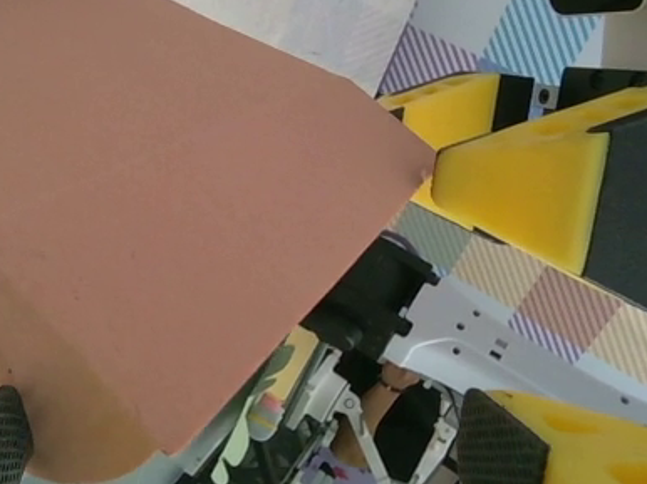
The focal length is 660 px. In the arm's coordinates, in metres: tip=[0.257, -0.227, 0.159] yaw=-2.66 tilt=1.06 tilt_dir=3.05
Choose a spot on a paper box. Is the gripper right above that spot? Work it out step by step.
Paper box: pixel (168, 181)
Spot straight below the gripper: left of the image
Gap right in the image ≈ 0.031 m
Gap up in the image ≈ -0.006 m
Image right, in the arm's axes = (cos(yaw), sin(yaw)) = (cos(-2.66), sin(-2.66)) = (-0.886, -0.463)
Image up, in the arm's axes = (-sin(yaw), cos(yaw)) = (0.463, -0.886)
Move = gap right * image right + gap up * image up = 0.031 * (-0.886, -0.463) + (-0.006) * (0.463, -0.886) = (-0.030, -0.009) m
Goal = tip + move = (0.257, -0.227) + (-0.030, -0.009) = (0.227, -0.236) m
Length of the move = sqrt((-0.030)^2 + (-0.009)^2) = 0.031 m
Lined up (within 0.02 m)? 0.031 >= 0.02, so no
